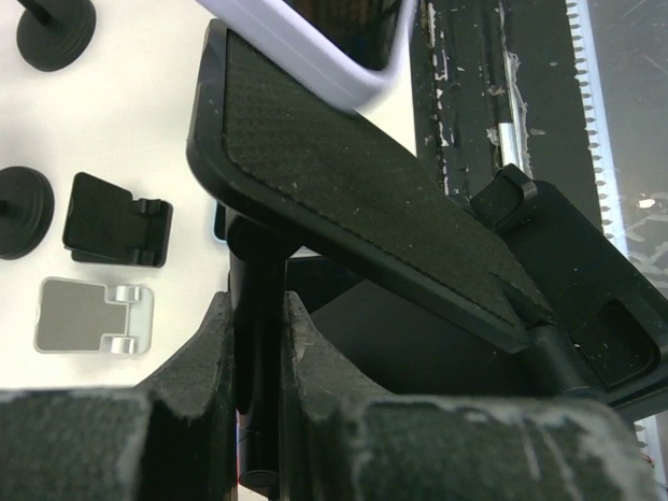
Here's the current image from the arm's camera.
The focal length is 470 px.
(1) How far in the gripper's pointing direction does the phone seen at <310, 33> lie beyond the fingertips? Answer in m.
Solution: 0.031 m
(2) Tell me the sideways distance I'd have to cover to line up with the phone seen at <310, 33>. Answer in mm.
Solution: Right 13 mm
